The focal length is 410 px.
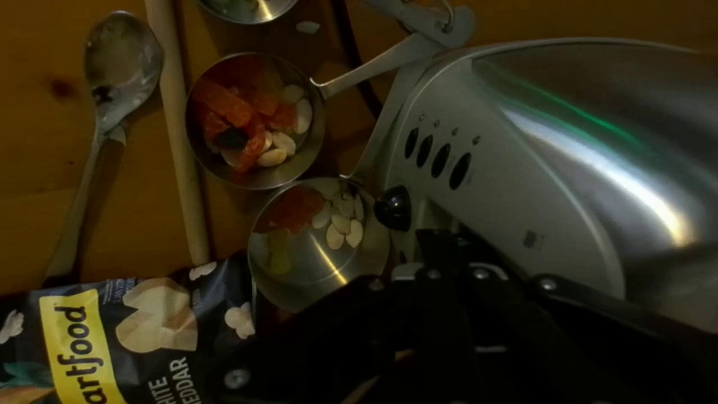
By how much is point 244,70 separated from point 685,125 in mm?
186

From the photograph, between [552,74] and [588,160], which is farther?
[552,74]

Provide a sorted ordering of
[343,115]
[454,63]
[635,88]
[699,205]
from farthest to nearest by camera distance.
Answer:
[343,115] > [454,63] > [635,88] > [699,205]

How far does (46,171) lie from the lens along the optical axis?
218 mm

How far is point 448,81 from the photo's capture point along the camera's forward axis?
20.8 centimetres

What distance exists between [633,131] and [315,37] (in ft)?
0.529

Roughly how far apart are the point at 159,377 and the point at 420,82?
215 mm

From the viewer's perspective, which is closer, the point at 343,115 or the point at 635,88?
the point at 635,88

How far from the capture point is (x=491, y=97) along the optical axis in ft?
0.594

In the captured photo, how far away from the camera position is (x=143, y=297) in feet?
0.773

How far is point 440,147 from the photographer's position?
0.622 feet

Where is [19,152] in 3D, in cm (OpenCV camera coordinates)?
(-17.5, -2.7, 21.1)

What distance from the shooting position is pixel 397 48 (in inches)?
8.43

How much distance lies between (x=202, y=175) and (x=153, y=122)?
0.126ft

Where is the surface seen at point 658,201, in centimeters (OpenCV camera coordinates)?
(9.4, -0.1, 13.1)

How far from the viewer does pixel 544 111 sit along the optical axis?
16.5cm

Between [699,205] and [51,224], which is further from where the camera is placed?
[51,224]

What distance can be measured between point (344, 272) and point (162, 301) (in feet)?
0.366

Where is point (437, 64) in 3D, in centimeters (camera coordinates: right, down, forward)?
(4.1, -7.6, 22.3)

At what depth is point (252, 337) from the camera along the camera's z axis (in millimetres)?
238

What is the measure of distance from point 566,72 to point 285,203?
162 mm

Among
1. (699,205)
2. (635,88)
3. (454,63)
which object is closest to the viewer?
(699,205)

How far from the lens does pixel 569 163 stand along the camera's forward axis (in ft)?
0.474
